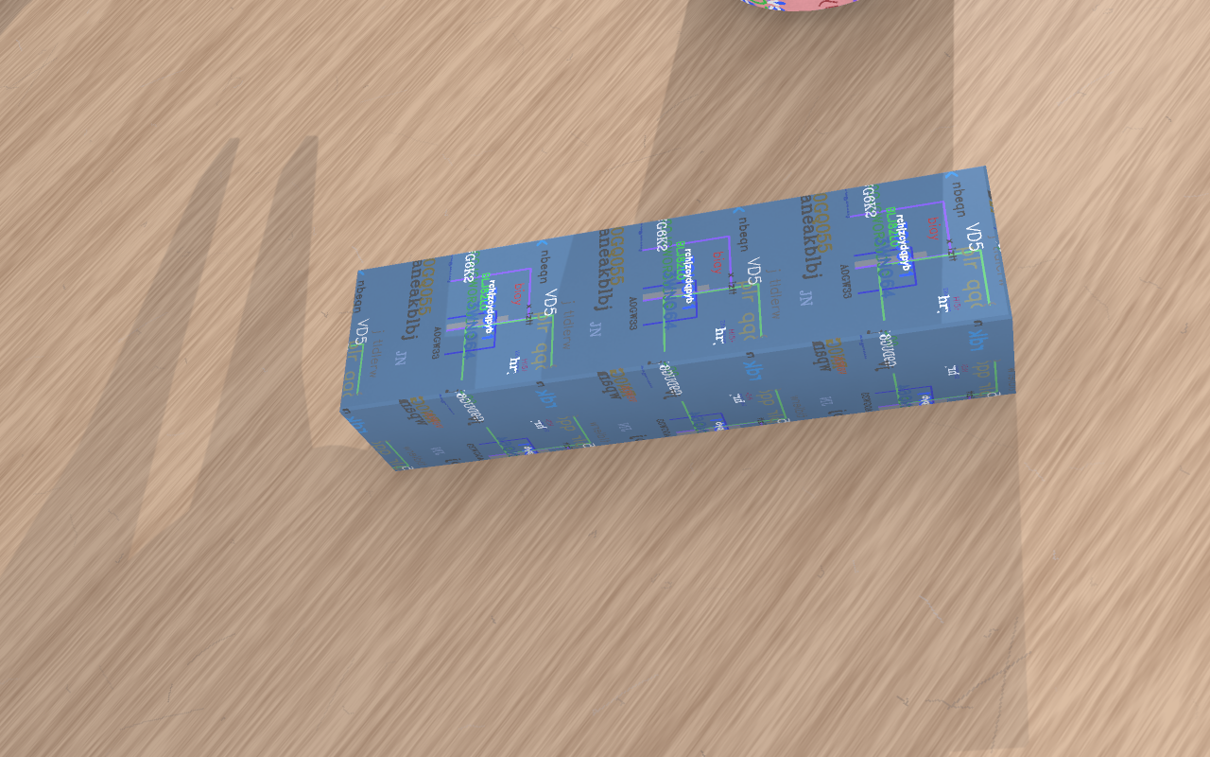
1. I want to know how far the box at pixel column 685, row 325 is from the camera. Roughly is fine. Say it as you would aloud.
thirteen inches
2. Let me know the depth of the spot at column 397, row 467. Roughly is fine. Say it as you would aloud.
fifteen inches
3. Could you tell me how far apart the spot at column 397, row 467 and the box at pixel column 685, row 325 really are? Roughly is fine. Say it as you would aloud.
four inches
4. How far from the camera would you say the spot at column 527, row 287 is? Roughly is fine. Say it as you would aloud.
fourteen inches
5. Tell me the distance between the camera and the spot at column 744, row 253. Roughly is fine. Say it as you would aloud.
fourteen inches
